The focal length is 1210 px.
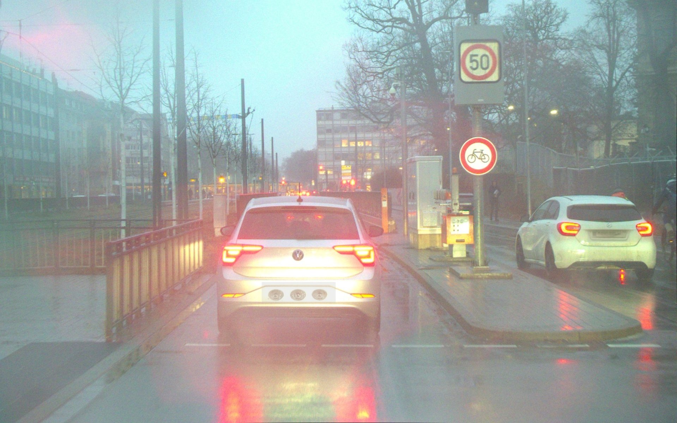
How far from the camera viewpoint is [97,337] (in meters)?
12.0

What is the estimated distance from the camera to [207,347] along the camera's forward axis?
11610 mm

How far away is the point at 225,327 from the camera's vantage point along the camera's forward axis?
38.0 feet

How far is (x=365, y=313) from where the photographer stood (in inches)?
456

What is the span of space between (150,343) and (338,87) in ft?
27.1

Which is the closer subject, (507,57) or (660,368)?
(660,368)

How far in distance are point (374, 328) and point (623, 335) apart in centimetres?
639

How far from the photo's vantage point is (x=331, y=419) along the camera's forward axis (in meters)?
11.6

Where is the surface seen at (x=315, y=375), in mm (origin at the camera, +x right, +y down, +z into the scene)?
(-195, 1598, 11557)

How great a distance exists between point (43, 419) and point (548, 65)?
41.5 feet

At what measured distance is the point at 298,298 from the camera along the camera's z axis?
456 inches

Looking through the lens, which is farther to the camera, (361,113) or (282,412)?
(361,113)

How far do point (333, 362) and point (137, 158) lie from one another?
13.7 metres

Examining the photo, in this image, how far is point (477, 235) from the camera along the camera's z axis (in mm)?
22823

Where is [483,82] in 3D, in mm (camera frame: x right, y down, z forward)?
(2300, -1934, 18866)

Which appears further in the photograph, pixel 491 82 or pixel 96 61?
pixel 96 61

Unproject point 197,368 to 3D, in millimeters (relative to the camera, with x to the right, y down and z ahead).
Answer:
(-1307, 1512, 11383)

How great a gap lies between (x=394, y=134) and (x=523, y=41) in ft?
8.14

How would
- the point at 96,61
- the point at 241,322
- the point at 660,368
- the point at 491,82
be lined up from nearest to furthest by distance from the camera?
the point at 660,368 → the point at 241,322 → the point at 491,82 → the point at 96,61

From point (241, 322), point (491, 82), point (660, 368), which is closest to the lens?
point (660, 368)

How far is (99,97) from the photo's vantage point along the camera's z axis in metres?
24.4

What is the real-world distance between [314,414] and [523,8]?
9211mm

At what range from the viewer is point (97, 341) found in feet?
38.5
